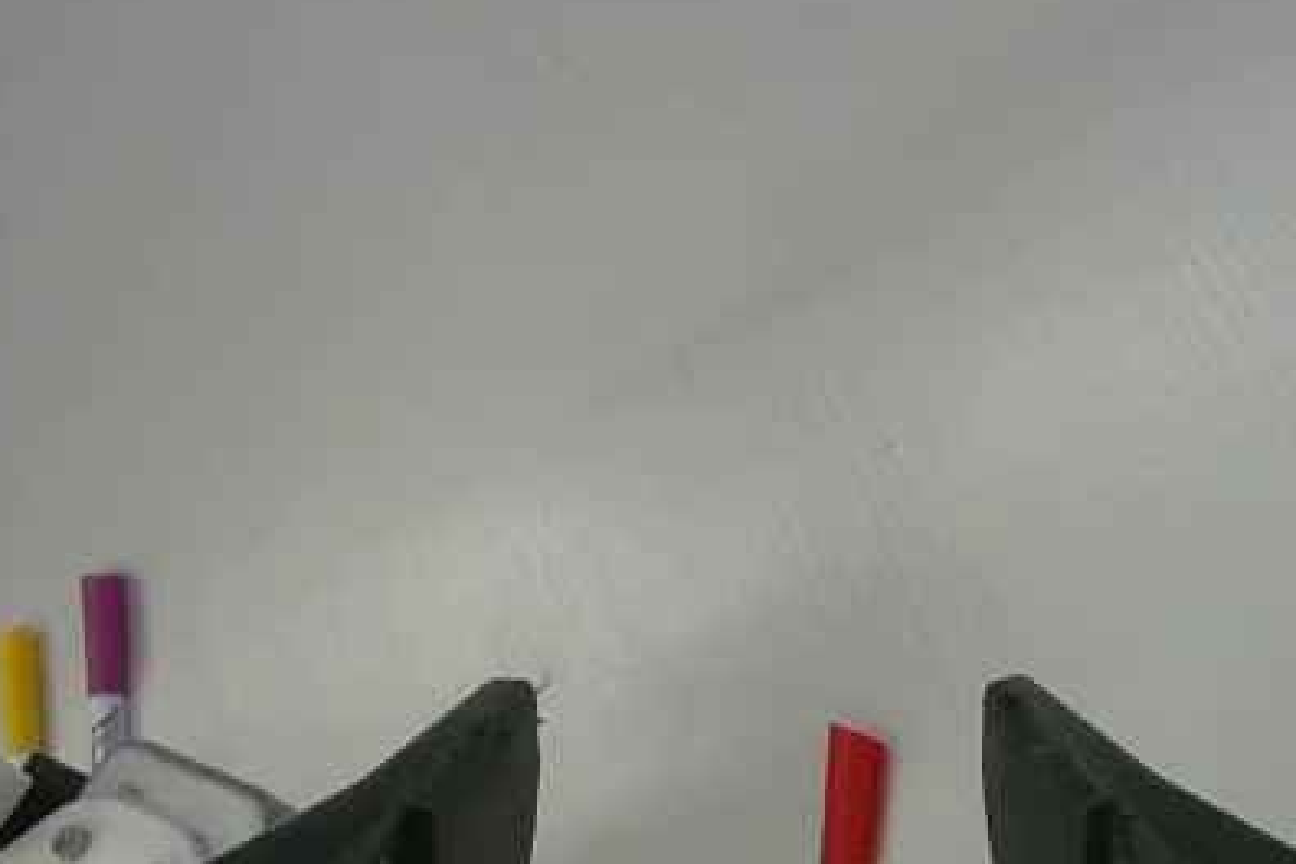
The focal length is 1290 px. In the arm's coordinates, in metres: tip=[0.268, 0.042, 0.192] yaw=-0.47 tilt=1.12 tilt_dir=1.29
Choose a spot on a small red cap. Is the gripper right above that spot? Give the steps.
Small red cap: pixel (859, 764)
Where the gripper would land: (1038, 765)
Error right in the image ~ -0.043 m
Error up in the image ~ 0.001 m
Image right, in the arm's axes = (cos(yaw), sin(yaw)) = (cos(-0.47), sin(-0.47)) = (0.892, -0.453)
Image up, in the arm's axes = (-sin(yaw), cos(yaw)) = (0.453, 0.892)
Move = error right * image right + error up * image up = -0.043 * (0.892, -0.453) + 0.001 * (0.453, 0.892) = (-0.038, 0.020) m
New position = tip + move = (0.268, 0.042) + (-0.038, 0.020) = (0.230, 0.062) m
Distance to move = sqrt((-0.038)**2 + 0.020**2) = 0.043 m
Lined up (within 0.02 m)? 0.043 >= 0.02, so no
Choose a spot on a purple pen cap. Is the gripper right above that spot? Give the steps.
Purple pen cap: pixel (103, 587)
Where the gripper would land: (1038, 765)
Error right in the image ~ -0.296 m
Error up in the image ~ 0.063 m
Image right, in the arm's axes = (cos(yaw), sin(yaw)) = (cos(-0.47), sin(-0.47)) = (0.892, -0.453)
Image up, in the arm's axes = (-sin(yaw), cos(yaw)) = (0.453, 0.892)
Move = error right * image right + error up * image up = -0.296 * (0.892, -0.453) + 0.063 * (0.453, 0.892) = (-0.235, 0.190) m
New position = tip + move = (0.268, 0.042) + (-0.235, 0.190) = (0.033, 0.232) m
Distance to move = sqrt((-0.235)**2 + 0.190**2) = 0.302 m
Lined up (within 0.02 m)? 0.302 >= 0.02, so no
